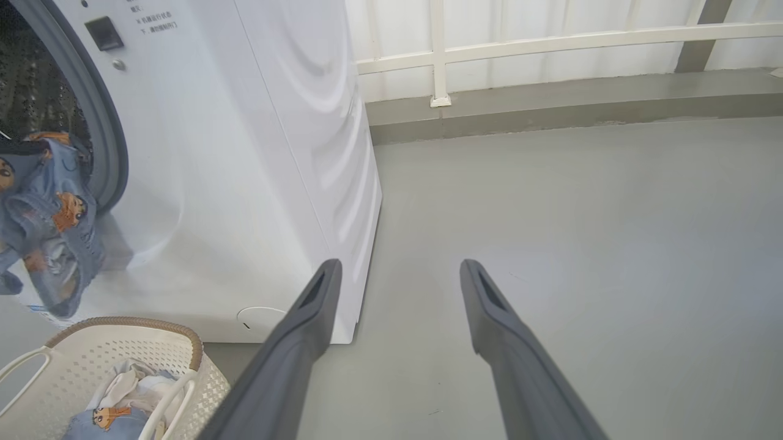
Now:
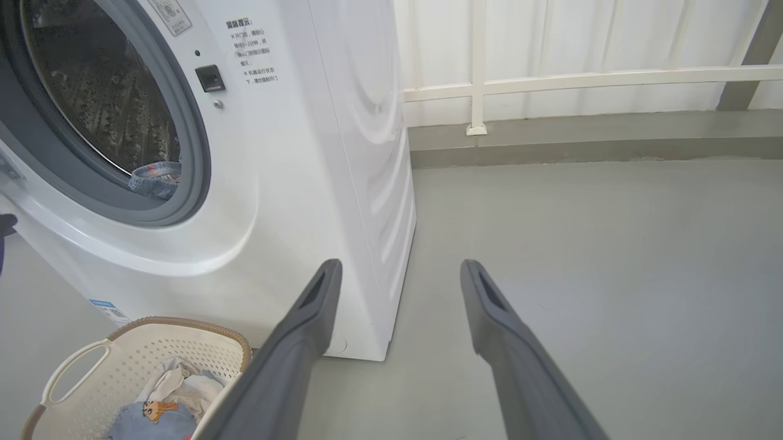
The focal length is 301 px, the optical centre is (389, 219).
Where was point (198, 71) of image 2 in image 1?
[89, 25]
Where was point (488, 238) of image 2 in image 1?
[455, 210]
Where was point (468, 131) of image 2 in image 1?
[432, 102]
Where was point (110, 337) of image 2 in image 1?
[49, 344]
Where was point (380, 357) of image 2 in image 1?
[347, 339]
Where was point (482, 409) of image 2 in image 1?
[452, 383]
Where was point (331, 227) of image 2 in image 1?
[270, 203]
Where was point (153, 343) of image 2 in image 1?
[99, 346]
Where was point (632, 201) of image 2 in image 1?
[595, 165]
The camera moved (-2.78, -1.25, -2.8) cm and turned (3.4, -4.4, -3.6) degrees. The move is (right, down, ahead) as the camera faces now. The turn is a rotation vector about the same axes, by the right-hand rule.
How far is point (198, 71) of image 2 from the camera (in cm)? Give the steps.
In image 1: (89, 25)
Lens distortion: too large to triangulate
Estimated depth ≈ 25.8 cm
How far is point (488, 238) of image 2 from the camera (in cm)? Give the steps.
In image 1: (455, 210)
Lens distortion: small
Without the rotation = (455, 210) rotated by (-3.4, 4.4, 3.6) degrees = (480, 233)
Parallax in x = 480 − 488 = -8 px, too small to triangulate
Estimated depth ≈ 69.7 cm
